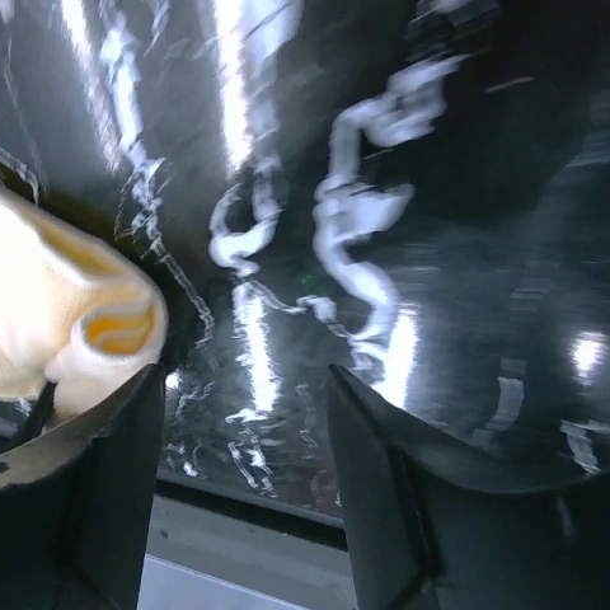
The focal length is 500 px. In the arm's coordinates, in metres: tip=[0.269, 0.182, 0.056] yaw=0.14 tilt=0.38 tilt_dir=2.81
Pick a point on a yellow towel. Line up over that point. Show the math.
Yellow towel: pixel (0, 299)
Spot straight below the gripper: (287, 284)
Gap right in the picture ≈ -0.131 m
Gap up in the picture ≈ -0.030 m
Picture right, in the arm's axes = (cos(yaw), sin(yaw)) = (cos(0.14), sin(0.14)) = (0.990, 0.140)
Picture up, in the arm's axes = (-sin(yaw), cos(yaw)) = (-0.140, 0.990)
Move = gap right × picture right + gap up × picture up = -0.131 × (0.990, 0.140) + (-0.030) × (-0.140, 0.990) = (-0.125, -0.048) m
New position = tip + move = (0.269, 0.182) + (-0.125, -0.048) = (0.144, 0.134) m
Length of the move = √((-0.125)² + (-0.048)²) = 0.134 m
Lined up to begin with (within 0.02 m)? 0.134 ≥ 0.02, so no
